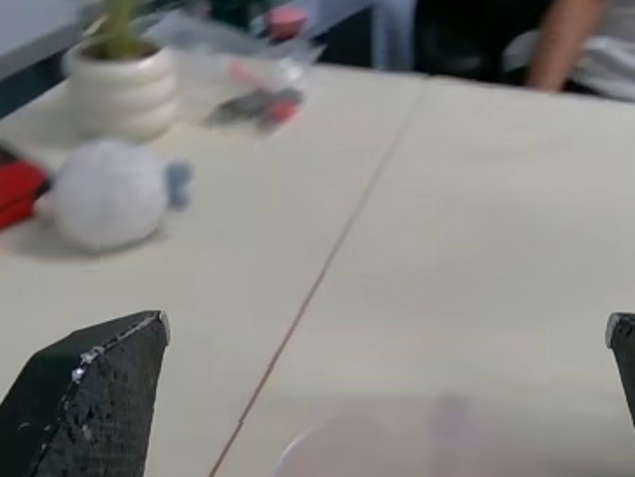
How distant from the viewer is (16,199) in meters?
0.53

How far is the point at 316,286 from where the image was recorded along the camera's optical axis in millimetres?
457

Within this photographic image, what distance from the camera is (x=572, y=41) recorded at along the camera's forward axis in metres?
1.11

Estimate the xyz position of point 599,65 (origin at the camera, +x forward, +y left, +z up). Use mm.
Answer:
(1143, -461, 283)

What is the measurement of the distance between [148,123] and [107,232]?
18.7 centimetres

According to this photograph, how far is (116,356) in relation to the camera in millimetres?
82

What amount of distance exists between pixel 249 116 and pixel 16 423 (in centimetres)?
62.1

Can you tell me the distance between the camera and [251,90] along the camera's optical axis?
0.70m

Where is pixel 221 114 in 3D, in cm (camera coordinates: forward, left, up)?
(67.3, 9.1, 11.8)

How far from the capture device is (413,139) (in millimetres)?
651

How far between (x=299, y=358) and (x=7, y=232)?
25.8 cm

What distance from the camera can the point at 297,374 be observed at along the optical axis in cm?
38.5

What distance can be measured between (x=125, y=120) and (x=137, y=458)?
0.57m

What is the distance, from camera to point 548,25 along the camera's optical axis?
44.12 inches

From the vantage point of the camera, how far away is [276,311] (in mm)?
433

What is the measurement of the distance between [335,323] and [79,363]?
0.35 metres

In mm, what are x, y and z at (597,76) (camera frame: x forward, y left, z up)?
(1148, -460, 267)
